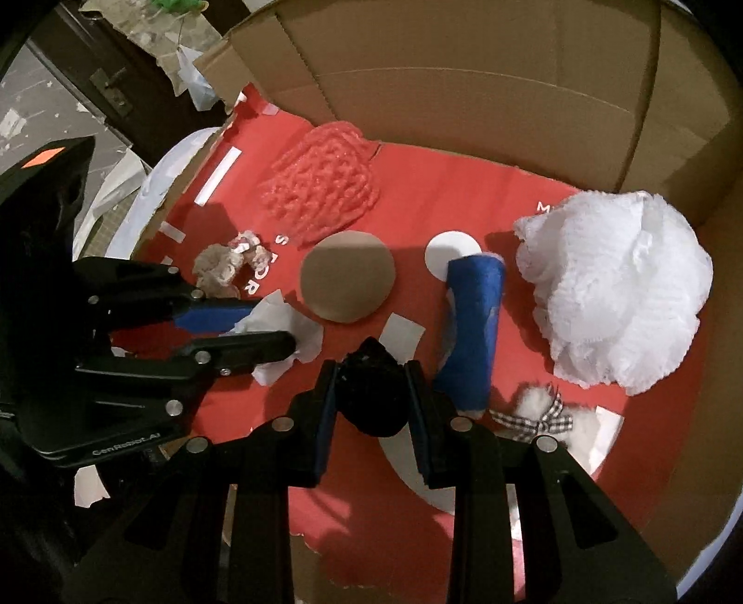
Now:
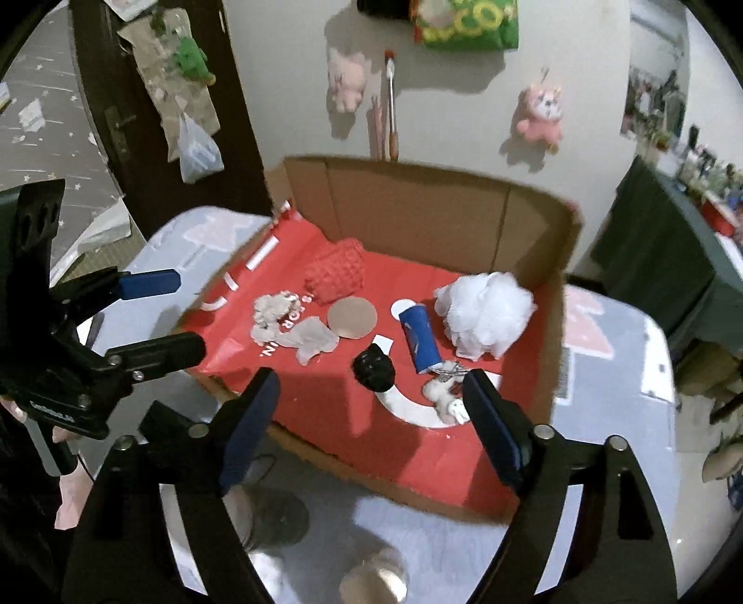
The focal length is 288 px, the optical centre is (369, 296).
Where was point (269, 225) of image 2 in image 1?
[220, 132]
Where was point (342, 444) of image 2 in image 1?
[315, 520]
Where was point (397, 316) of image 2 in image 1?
[439, 270]
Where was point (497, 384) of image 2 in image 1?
[613, 437]
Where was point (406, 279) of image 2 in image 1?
[455, 192]
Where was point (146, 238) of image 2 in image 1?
hidden
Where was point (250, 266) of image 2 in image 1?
[199, 201]
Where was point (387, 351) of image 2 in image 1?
[407, 354]
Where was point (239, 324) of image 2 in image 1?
hidden
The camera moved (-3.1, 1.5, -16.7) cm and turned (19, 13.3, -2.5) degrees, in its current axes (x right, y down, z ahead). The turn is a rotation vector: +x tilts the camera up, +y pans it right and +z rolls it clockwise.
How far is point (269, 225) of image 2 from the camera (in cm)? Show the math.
Same point in image 1: (220, 132)
Lens distortion: too large to triangulate
Depth ≈ 35.4 cm
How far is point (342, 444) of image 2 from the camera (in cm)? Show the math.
Same point in image 1: (315, 520)
Lens distortion: too large to triangulate
Depth ≈ 22.9 cm
